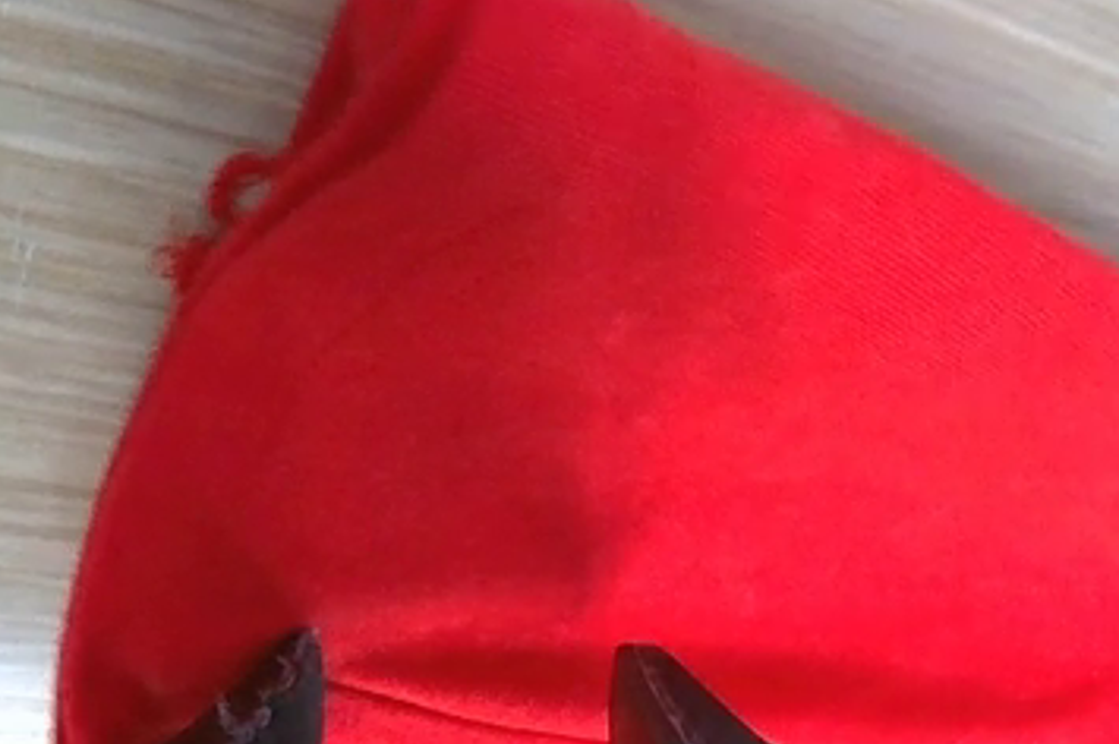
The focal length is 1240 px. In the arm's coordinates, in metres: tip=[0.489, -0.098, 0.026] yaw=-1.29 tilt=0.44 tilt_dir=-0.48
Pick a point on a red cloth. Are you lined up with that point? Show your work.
Red cloth: at (594, 345)
Spot straight below the gripper: (457, 628)
Error right in the picture ≈ 0.017 m
Error up in the picture ≈ 0.036 m
Picture right, in the arm's axes = (cos(yaw), sin(yaw)) = (cos(-1.29), sin(-1.29)) = (0.277, -0.961)
Picture up, in the arm's axes = (-sin(yaw), cos(yaw)) = (0.961, 0.277)
Move = error right × picture right + error up × picture up = 0.017 × (0.277, -0.961) + 0.036 × (0.961, 0.277) = (0.039, -0.006) m
New position = tip + move = (0.489, -0.098) + (0.039, -0.006) = (0.528, -0.104) m
Length of the move = √(0.039² + (-0.006)²) = 0.039 m
Lined up (within 0.02 m)? 0.039 ≥ 0.02, so no
